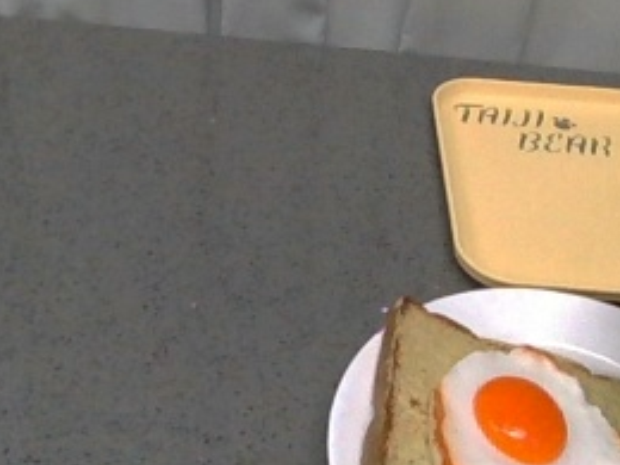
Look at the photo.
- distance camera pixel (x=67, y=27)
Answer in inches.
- Roughly 29.6 in.
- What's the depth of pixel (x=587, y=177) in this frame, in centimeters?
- Its depth is about 62.9 cm.
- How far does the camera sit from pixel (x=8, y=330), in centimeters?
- I'd estimate 48.1 cm.
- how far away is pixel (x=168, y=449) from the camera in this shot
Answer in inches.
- Roughly 16.9 in from the viewpoint.
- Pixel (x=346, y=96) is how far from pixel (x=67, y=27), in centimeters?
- It comes to 23.9 cm.
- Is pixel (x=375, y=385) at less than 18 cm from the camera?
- No.
